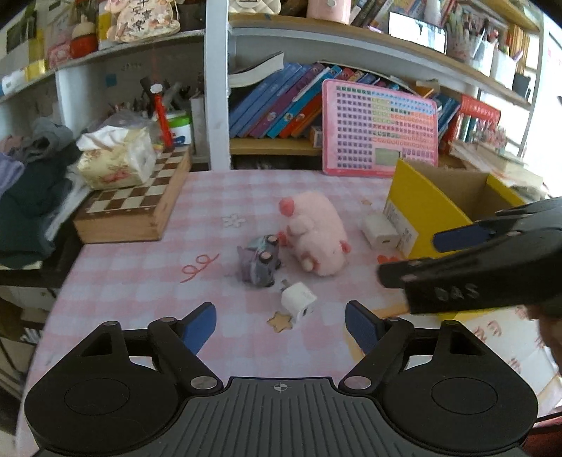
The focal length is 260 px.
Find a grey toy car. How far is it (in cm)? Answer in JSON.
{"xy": [260, 264], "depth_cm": 28.0}
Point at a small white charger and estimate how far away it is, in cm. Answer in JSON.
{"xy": [299, 302], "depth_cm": 26.1}
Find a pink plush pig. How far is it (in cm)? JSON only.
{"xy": [316, 236], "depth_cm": 29.7}
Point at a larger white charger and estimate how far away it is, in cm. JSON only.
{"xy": [379, 232], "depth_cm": 36.0}
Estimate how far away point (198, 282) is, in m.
0.302
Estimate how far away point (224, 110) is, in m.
0.464
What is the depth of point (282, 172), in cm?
54.3
